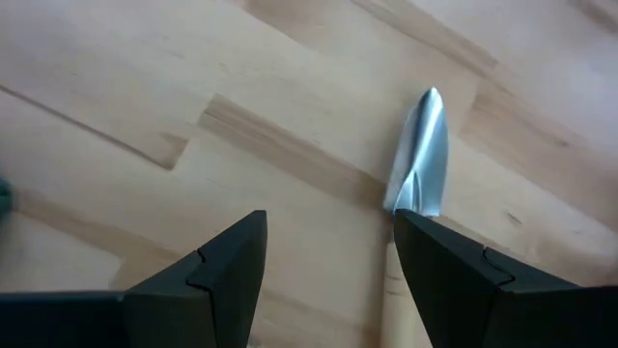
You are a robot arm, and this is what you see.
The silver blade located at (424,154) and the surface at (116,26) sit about 0.163 meters from each other.
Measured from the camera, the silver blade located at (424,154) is 0.163 meters away.
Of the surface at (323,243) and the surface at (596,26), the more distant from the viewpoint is the surface at (596,26).
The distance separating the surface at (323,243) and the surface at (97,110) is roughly 0.124 meters.
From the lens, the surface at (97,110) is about 0.142 meters away.
